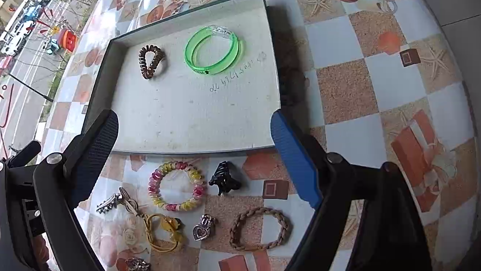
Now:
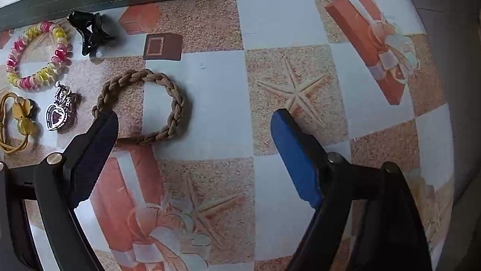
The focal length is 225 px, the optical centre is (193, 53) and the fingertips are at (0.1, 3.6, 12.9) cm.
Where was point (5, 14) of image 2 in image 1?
[142, 150]
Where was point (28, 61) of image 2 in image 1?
[166, 188]
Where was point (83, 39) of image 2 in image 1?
[216, 181]
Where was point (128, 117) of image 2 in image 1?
[252, 233]
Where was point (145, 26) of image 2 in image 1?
[262, 173]
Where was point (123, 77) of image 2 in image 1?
[250, 212]
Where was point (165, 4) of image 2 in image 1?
[276, 155]
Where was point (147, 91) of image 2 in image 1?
[265, 218]
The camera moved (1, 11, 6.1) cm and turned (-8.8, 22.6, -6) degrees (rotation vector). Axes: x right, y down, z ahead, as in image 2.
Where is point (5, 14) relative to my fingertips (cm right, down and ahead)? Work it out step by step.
In image 1: (142, 150)
Lens distortion: too large to triangulate
Estimated depth ≈ 15.7 cm
Right of the camera ≈ -18.1 cm
Down from the camera ≈ -3.7 cm
Offset = (right, down, depth) − fingertips = (-18.1, -3.7, 15.7) − (0.1, 3.6, 12.9) = (-18.2, -7.3, 2.8) cm
If I closed now, would that point be between the fingertips? no
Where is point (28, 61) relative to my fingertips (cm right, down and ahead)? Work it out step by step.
In image 1: (166, 188)
Lens distortion: too large to triangulate
Estimated depth ≈ 15.8 cm
Right of the camera ≈ -14.5 cm
Down from the camera ≈ 0.7 cm
Offset = (right, down, depth) − fingertips = (-14.5, 0.7, 15.8) − (0.1, 3.6, 12.9) = (-14.6, -2.9, 2.9) cm
If I closed now, would that point be between the fingertips? no
